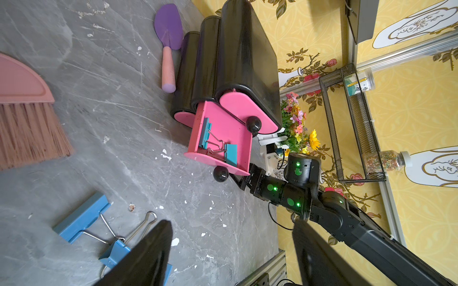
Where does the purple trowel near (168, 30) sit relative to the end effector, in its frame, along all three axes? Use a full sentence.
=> To bring the fingertips to the purple trowel near (168, 30), the gripper must move 137 millimeters left, 130 millimeters up and 356 millimeters forward.
